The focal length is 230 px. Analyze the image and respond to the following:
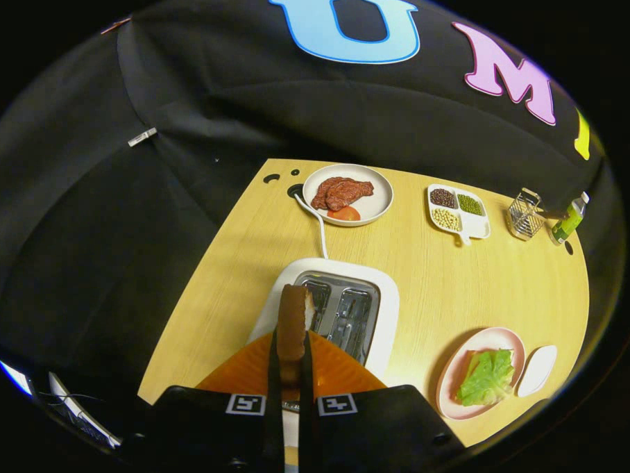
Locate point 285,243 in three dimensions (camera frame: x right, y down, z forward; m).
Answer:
(-0.059, 0.016, 0.455)

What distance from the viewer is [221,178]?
0.805 metres

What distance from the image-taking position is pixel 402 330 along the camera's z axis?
31.9 cm

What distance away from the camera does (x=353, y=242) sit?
1.445 ft

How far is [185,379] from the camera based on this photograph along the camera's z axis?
285 millimetres

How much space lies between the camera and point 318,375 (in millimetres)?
87

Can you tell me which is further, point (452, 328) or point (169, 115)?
point (169, 115)

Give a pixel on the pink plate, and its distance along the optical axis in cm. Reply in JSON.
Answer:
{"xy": [450, 377], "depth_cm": 24.2}

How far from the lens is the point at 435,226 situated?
17.82 inches

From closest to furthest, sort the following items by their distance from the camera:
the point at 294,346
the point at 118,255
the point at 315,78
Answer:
the point at 294,346, the point at 315,78, the point at 118,255

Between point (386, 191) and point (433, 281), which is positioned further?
point (386, 191)

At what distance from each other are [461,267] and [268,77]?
66.9 cm

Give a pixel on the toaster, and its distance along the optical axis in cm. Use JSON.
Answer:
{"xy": [386, 305], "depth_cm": 18.9}

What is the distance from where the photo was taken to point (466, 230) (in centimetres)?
41.8

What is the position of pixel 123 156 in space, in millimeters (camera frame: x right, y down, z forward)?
(-564, -290, 459)

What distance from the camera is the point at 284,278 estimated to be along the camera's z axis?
215 millimetres

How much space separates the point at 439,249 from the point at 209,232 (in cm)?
81.9

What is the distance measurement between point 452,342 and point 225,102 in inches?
33.31

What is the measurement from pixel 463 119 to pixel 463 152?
0.114m
